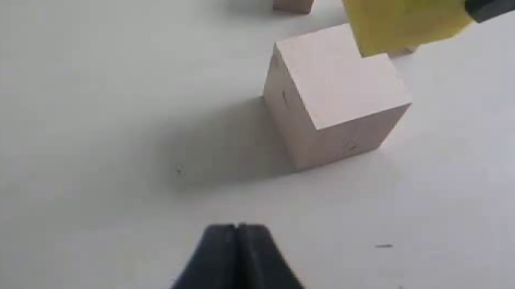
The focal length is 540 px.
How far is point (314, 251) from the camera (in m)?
0.411
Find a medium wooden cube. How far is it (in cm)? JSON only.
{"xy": [336, 101], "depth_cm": 38.4}
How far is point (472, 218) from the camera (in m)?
0.436
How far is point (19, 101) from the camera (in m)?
0.452
